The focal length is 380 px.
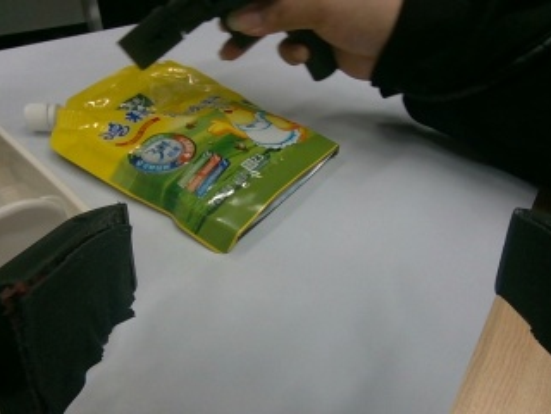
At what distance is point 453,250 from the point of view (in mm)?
226

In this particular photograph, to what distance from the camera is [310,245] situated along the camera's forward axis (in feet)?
0.720

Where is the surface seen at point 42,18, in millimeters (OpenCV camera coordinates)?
(-929, -751, 1491)

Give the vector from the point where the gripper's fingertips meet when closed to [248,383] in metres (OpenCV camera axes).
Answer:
(-0.022, 0.067, 0.044)

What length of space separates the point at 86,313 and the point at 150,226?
15.7 centimetres

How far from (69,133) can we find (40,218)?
0.191m

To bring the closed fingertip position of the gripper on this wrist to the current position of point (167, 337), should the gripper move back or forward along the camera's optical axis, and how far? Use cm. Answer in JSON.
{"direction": "forward", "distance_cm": 5.6}

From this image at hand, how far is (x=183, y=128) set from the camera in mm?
262

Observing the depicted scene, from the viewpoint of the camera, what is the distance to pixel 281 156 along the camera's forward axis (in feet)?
0.824

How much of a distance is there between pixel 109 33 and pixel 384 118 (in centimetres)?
35.1

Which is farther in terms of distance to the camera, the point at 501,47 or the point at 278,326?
the point at 501,47

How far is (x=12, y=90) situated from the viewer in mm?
330

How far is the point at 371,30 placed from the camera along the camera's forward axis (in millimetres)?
240

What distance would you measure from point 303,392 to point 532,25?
245 mm

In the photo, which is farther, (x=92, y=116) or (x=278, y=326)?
(x=92, y=116)

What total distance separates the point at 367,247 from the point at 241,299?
3.25 inches

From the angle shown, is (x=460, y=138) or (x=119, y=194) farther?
(x=460, y=138)

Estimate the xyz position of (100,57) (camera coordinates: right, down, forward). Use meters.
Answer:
(-0.187, -0.159, 0.401)

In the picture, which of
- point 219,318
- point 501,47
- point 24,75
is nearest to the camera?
point 219,318

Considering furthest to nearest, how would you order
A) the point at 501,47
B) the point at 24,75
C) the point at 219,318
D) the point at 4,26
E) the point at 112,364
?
the point at 4,26, the point at 24,75, the point at 501,47, the point at 219,318, the point at 112,364

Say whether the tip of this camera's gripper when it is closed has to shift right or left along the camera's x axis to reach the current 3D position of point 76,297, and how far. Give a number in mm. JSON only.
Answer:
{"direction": "left", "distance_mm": 46}

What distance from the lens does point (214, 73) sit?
15.50 inches

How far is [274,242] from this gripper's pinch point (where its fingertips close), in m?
0.108

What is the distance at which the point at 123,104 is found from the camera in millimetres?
299

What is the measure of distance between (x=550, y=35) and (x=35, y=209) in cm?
27.8

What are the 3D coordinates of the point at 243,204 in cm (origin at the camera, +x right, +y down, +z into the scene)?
(-1.8, -0.1, 21.7)

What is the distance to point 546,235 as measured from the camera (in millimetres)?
74
